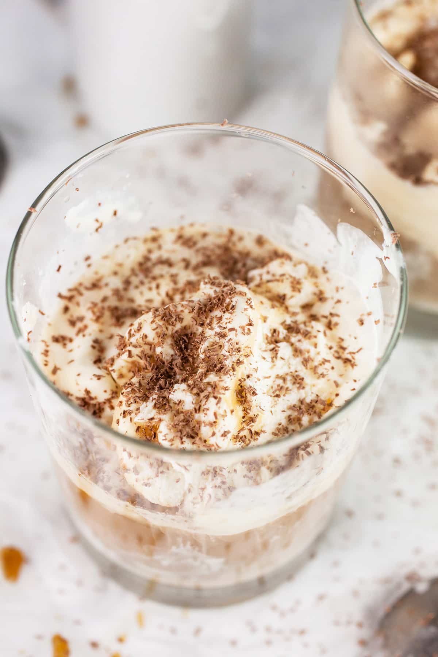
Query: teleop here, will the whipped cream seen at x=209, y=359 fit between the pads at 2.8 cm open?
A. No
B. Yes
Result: A
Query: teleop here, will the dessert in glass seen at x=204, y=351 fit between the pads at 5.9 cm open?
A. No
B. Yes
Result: A
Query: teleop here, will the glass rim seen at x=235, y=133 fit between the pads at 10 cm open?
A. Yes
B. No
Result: A
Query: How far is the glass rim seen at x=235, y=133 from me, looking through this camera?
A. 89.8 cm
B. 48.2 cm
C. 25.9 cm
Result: C
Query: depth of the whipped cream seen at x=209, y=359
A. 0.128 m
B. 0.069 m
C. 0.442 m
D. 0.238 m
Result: D
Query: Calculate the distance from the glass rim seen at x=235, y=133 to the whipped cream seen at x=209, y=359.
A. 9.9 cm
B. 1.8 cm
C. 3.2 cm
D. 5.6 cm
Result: D
